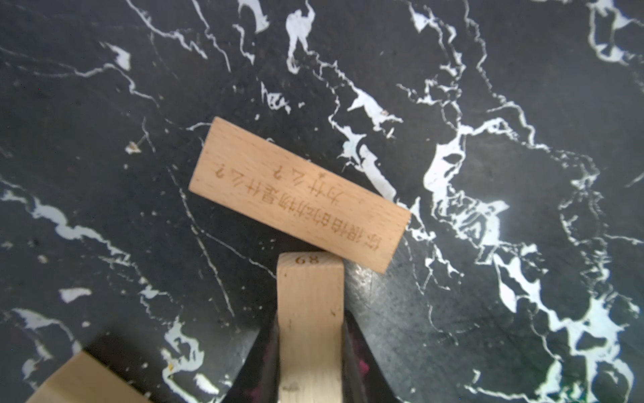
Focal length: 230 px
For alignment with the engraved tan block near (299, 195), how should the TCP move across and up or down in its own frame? You'd move 0.6 centimeters to the left and 5.4 centimeters up.
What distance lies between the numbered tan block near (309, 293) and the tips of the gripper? About 2.4 centimeters straight-line.
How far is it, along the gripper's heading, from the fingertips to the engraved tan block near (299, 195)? Estimated 0.7 centimeters.
